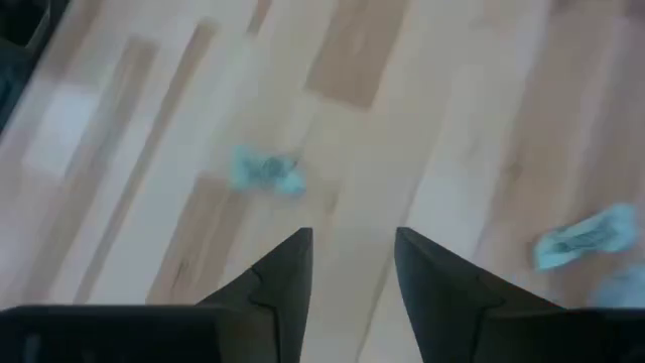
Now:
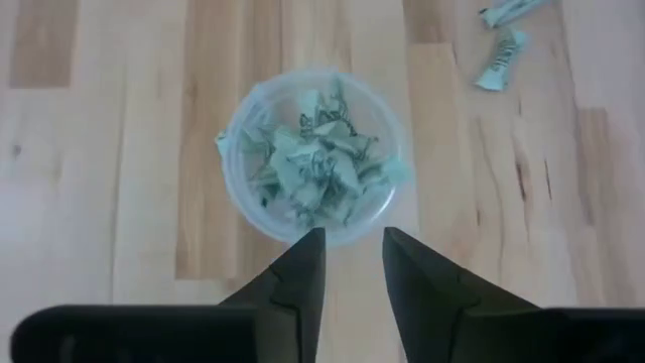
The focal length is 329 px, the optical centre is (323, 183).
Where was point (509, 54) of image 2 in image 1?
out of view
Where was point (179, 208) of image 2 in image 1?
hidden
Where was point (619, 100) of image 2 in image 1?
out of view
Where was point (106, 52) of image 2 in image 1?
[418, 90]
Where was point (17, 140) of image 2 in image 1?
[294, 159]
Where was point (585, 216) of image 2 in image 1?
out of view
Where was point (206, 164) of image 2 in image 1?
[503, 271]
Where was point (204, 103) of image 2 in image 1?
[520, 193]
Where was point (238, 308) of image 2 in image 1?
on the gripper
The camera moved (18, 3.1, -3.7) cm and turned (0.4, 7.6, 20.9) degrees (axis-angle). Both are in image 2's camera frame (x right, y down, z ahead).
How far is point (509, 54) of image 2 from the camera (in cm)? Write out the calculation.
In image 1: out of view, so can't triangulate
Estimated depth ≈ 24.9 cm
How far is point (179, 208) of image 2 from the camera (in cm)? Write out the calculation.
In image 1: hidden, so can't triangulate
Estimated depth ≈ 23.7 cm
